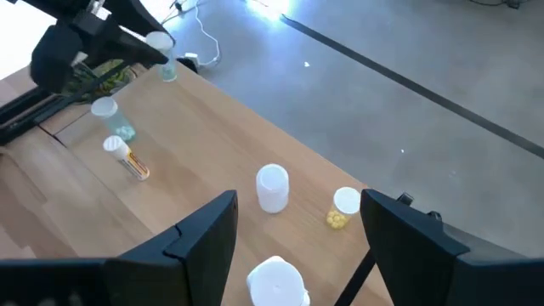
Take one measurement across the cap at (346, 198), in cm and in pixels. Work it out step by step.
True size ~ 2.5 cm
Opposite edges: (346, 187), (346, 213)
Apparent size = 213 - 187 = 26 px
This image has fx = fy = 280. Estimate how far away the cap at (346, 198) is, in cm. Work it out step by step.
Depth = focal length * true size / apparent size = 280 * 2.5 / 26 = 26.9 cm
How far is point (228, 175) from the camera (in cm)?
34.2
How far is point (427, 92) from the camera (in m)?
1.727
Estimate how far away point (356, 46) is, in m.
1.939
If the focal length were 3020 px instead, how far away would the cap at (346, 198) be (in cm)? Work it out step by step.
Depth = focal length * true size / apparent size = 3020 * 2.5 / 26 = 290.4 cm
